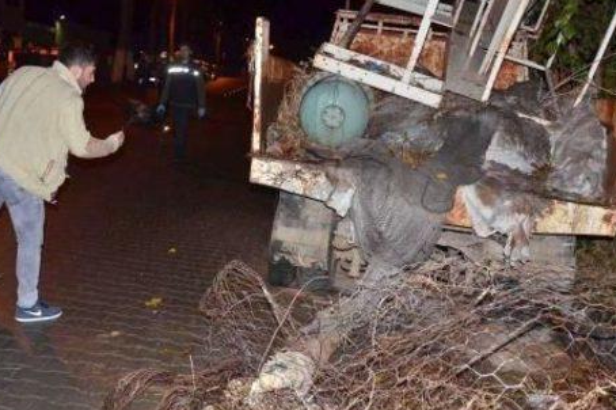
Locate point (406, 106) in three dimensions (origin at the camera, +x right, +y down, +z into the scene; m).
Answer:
(0.76, -0.76, 5.90)

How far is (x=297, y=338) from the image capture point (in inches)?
156

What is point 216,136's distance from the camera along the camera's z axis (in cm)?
1707

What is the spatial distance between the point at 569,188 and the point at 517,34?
94.3 inches

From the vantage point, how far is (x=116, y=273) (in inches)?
249

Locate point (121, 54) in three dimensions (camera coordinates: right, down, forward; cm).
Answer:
(-1021, -821, 4074)

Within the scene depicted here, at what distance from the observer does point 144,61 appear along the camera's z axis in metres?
37.1

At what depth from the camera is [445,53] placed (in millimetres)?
6709

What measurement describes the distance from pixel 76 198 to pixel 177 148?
351cm

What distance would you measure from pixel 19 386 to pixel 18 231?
1126 millimetres

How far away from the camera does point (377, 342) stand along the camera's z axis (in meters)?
3.49

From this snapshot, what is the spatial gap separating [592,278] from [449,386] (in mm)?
1582

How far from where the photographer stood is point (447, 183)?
16.2 ft

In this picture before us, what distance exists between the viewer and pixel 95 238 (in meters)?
7.38

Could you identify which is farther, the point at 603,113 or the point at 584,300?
the point at 603,113

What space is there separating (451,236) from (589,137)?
1.23 metres

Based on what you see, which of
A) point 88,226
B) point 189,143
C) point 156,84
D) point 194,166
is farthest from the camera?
point 156,84

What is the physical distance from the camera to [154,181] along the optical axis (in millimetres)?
10599

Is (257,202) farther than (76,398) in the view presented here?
Yes

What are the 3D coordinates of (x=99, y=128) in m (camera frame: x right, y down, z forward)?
(-4.72, -1.74, 16.88)

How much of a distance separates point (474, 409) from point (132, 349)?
237cm

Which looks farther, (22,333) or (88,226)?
(88,226)

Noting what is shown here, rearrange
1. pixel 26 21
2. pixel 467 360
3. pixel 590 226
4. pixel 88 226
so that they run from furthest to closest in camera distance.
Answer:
pixel 26 21, pixel 88 226, pixel 590 226, pixel 467 360
